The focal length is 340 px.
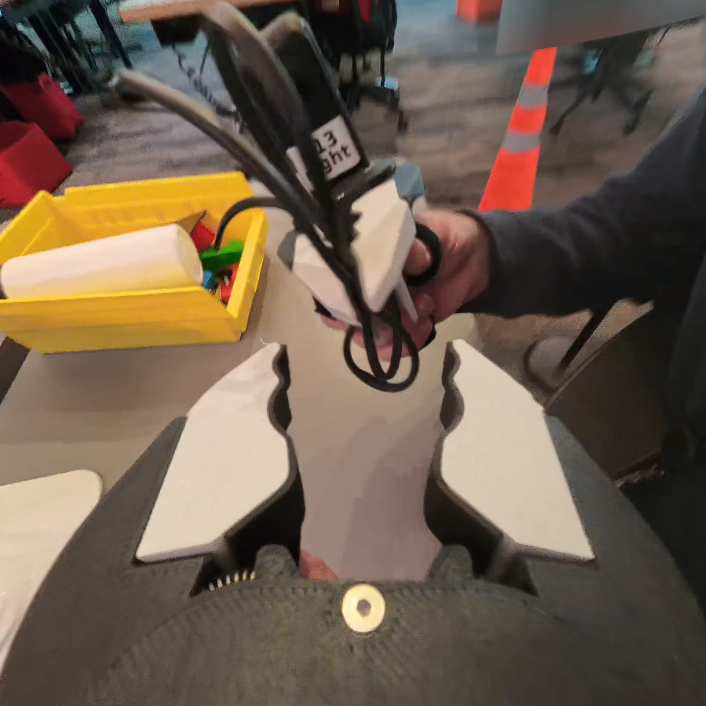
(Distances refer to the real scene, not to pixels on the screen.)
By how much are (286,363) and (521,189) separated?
1.416 meters

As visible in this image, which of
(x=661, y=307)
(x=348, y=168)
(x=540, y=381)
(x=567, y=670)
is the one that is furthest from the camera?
(x=540, y=381)

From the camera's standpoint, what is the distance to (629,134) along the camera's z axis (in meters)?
1.978

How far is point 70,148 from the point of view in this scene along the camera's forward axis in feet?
8.582

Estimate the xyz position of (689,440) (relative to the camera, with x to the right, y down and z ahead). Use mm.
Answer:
(223, 59, 214)

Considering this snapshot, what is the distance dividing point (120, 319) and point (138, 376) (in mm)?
72

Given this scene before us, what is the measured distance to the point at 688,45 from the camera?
2545mm

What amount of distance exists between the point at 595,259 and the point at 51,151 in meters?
3.057

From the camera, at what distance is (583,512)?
0.205 feet

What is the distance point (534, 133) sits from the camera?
113.6 cm

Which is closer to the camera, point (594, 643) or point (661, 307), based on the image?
point (594, 643)

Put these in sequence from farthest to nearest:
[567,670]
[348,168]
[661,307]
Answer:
[661,307] → [348,168] → [567,670]

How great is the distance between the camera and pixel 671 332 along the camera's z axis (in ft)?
0.944

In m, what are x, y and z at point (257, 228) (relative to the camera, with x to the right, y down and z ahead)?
(-0.128, -0.167, 0.482)

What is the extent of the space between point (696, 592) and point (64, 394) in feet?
2.034

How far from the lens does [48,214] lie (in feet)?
1.625

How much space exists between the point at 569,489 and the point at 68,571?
0.305 feet

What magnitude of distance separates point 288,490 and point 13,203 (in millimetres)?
3010

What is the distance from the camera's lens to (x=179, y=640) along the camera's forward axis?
0.147 ft

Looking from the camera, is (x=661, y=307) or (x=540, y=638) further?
(x=661, y=307)

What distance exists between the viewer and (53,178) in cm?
224.9

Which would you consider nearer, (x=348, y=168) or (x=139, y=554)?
(x=139, y=554)

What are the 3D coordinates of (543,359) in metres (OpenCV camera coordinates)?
(0.649, 0.026, 1.135)
